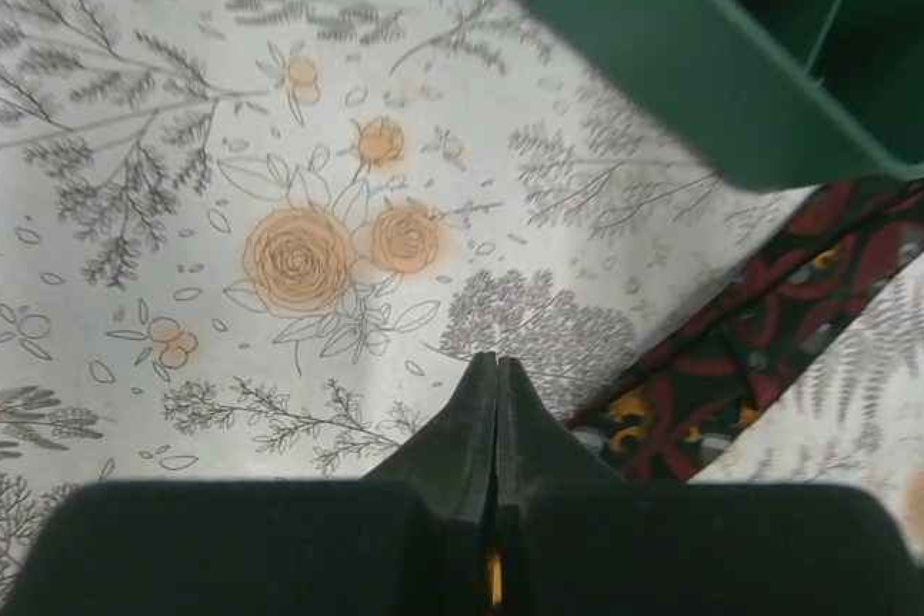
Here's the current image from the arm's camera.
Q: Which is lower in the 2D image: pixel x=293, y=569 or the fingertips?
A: In the 2D image, pixel x=293, y=569 appears lower than the fingertips.
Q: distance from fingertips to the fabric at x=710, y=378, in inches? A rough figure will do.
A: Approximately 6 inches.
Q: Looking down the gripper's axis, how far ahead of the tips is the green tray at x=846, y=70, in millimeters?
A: 203 millimeters.
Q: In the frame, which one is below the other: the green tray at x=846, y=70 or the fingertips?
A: In the frame, the fingertips are below the green tray at x=846, y=70.
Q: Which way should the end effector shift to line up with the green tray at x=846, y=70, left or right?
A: The green tray at x=846, y=70? right.
